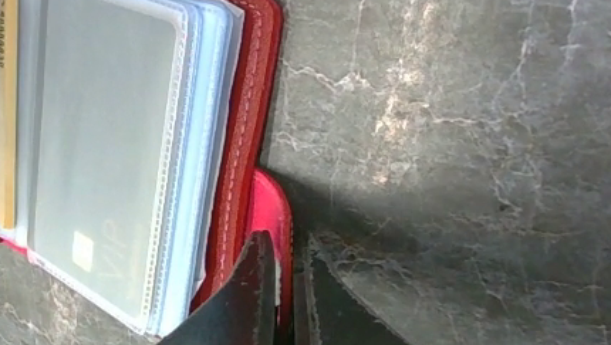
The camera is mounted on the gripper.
Operator: The surface at [297, 26] — depth?
(A) 143 millimetres (B) 89 millimetres
Robot: A
Operator: The surface at [489, 23] and the surface at [377, 229]: which is further from the camera?
(A) the surface at [489, 23] (B) the surface at [377, 229]
Robot: B
Operator: Which is the more distant of the surface at [218, 277] and the surface at [516, 240]?
(A) the surface at [218, 277] (B) the surface at [516, 240]
Robot: A
Operator: camera to the surface at [499, 327] distance pls
(A) 71 millimetres (B) 132 millimetres
Robot: B
Operator: what is distance of the surface at [316, 225] to the camera
(A) 151 millimetres (B) 71 millimetres
Robot: A
